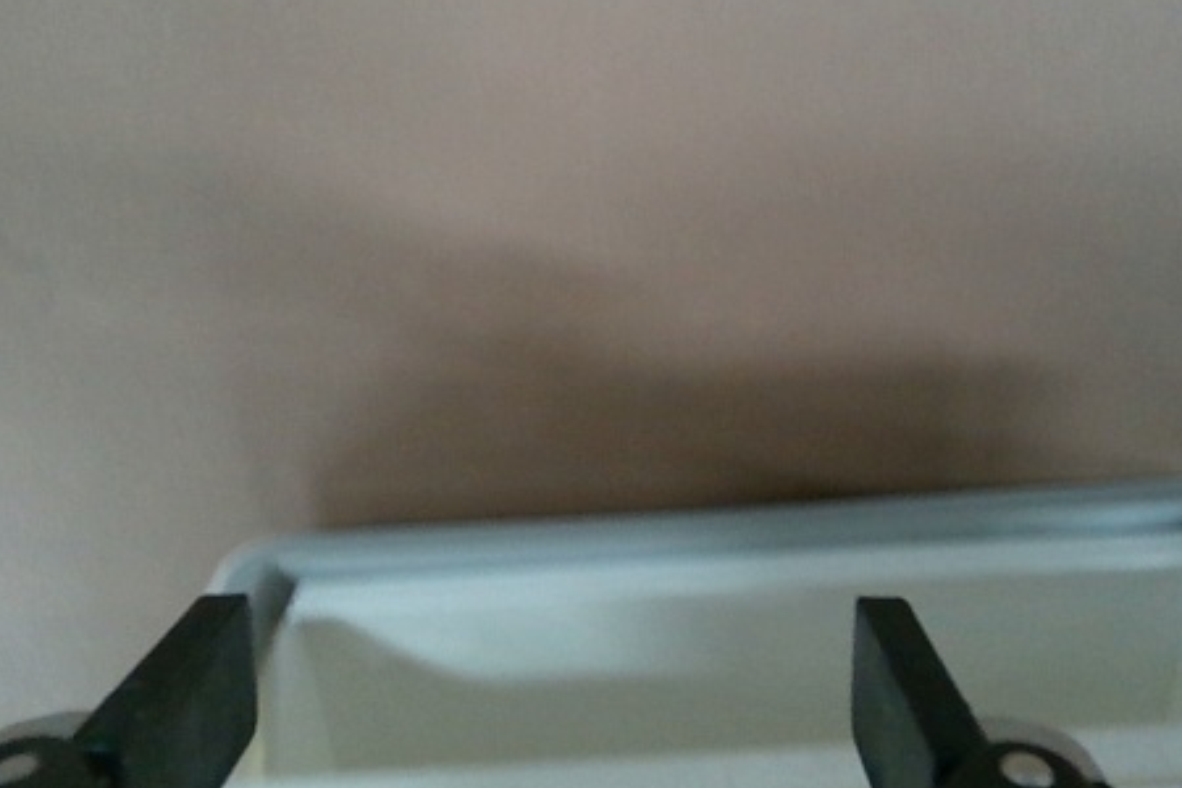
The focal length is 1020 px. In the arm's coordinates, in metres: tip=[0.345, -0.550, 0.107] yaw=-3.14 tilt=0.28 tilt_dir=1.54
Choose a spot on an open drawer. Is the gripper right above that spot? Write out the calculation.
Open drawer: at (768, 537)
Spot straight below the gripper: (580, 347)
Offset right in the picture: about 0.050 m
Offset up in the picture: about -0.052 m
Picture right, in the arm's axes = (cos(yaw), sin(yaw)) = (cos(-3.14), sin(-3.14)) = (-1.000, -0.002)
Picture up, in the arm's axes = (-sin(yaw), cos(yaw)) = (0.002, -1.000)
Move = offset right * picture right + offset up * picture up = 0.050 * (-1.000, -0.002) + (-0.052) * (0.002, -1.000) = (-0.050, 0.052) m
Goal = tip + move = (0.345, -0.550) + (-0.050, 0.052) = (0.295, -0.498) m
Distance to move = sqrt((-0.050)^2 + 0.052^2) = 0.072 m
Lined up (within 0.02 m)? 0.072 >= 0.02, so no
